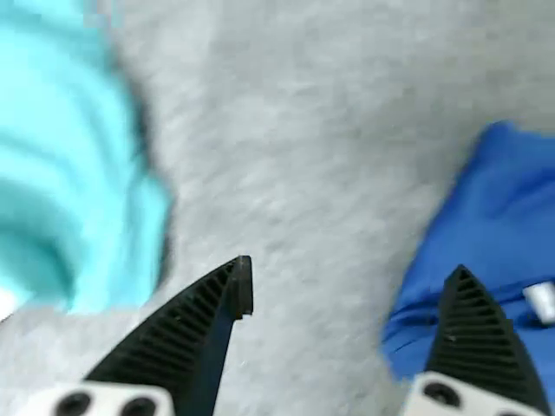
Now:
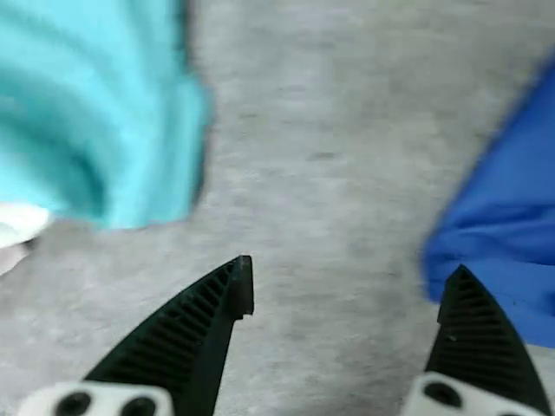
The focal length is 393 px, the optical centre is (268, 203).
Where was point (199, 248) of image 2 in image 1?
hidden
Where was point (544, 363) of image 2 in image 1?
out of view
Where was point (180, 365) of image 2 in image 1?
on the gripper
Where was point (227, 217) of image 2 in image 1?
hidden
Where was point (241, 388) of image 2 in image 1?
out of view
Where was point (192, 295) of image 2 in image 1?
on the gripper
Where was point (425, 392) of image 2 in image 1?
on the gripper
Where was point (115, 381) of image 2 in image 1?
on the gripper
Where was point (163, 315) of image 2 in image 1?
on the gripper
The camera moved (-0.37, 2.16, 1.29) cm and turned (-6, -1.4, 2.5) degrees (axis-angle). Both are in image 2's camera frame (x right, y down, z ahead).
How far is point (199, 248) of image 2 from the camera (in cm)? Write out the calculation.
Same point in image 1: hidden, so can't triangulate
Estimated depth ~ 20.7 cm
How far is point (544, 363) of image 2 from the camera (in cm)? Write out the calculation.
Same point in image 1: out of view, so can't triangulate
Estimated depth ~ 24.4 cm
